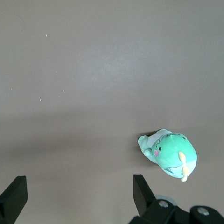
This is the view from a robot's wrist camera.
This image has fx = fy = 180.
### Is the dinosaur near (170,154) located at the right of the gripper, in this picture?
Yes

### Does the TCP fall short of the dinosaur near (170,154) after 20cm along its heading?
Yes

